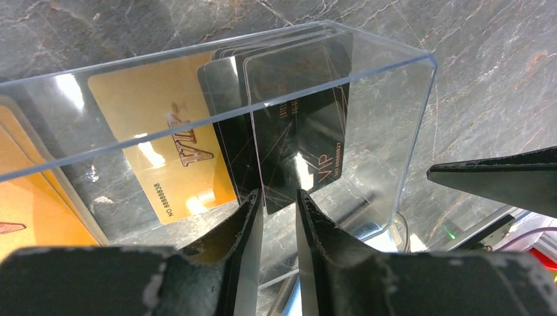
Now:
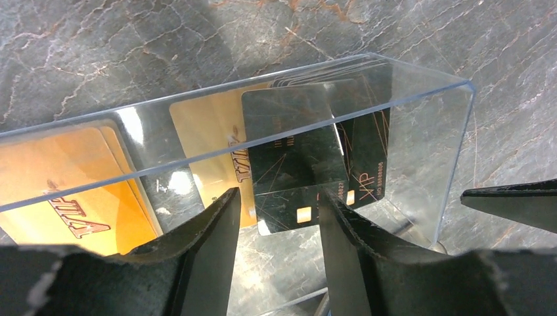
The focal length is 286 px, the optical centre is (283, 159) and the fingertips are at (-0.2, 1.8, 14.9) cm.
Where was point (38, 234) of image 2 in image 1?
out of view
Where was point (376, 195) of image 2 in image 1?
[334, 176]
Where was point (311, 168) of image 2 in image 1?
[267, 149]
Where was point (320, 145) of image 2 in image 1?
[275, 124]
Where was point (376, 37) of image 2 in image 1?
out of view
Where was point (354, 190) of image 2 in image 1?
[313, 173]
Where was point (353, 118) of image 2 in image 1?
[312, 94]
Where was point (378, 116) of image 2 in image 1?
[337, 92]
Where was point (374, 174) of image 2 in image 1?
[332, 155]
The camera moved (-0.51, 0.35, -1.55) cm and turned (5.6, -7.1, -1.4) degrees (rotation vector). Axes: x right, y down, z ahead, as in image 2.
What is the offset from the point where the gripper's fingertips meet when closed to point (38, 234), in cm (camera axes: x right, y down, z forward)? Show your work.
Match in image 1: out of view, so can't triangulate
Depth ≈ 13.2 cm
Right of the camera ≈ -11.5 cm
Down from the camera ≈ 3.5 cm
Offset = (right, down, depth) - fingertips = (-11.5, 3.5, 13.2) - (-0.2, 1.8, 14.9) = (-11.3, 1.7, -1.7) cm
Between the fingers? no
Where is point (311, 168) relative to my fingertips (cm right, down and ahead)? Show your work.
Match in image 1: (267, 149)
Lens distortion: small
Without the rotation = (267, 149) rotated by (-5.6, 7.1, 1.4) degrees = (302, 177)
Disparity in x = 302 - 311 = -9 px, too small to triangulate
Depth ≈ 15.1 cm
Right of the camera = (x - centre x) · depth / focal length = (311 - 283) · 15.1 / 286 = 1.5 cm
Down from the camera = (y - centre y) · depth / focal length = (168 - 159) · 15.1 / 286 = 0.5 cm
Offset = (right, down, depth) - fingertips = (1.5, 0.5, 15.1) - (-0.2, 1.8, 14.9) = (1.7, -1.3, 0.2) cm
Between the fingers? maybe
